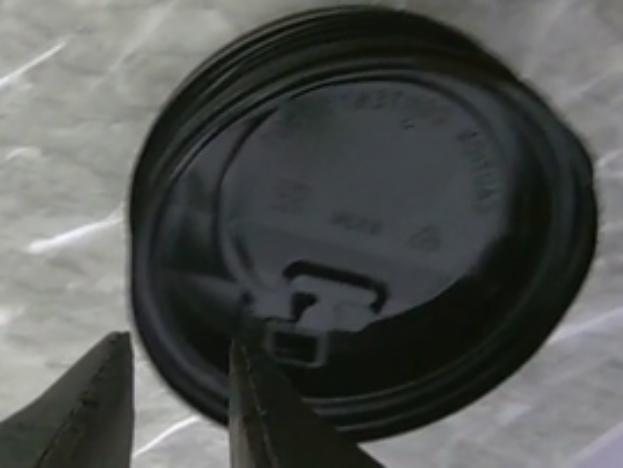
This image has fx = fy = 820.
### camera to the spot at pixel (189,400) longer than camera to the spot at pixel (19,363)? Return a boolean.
False

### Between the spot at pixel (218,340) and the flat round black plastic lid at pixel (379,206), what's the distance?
Approximately 4.4cm

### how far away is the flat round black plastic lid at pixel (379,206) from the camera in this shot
Approximately 16.6cm

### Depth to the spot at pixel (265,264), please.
Approximately 16.7cm

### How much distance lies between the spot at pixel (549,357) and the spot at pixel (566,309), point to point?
Approximately 7.4cm

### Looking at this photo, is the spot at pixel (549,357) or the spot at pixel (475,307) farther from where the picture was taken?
The spot at pixel (549,357)

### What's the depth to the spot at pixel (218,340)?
Approximately 17.1cm

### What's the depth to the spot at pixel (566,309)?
Approximately 17.9cm

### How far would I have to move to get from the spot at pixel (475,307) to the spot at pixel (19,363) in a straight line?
Approximately 12.7cm

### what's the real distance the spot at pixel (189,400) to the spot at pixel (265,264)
Approximately 3.3cm

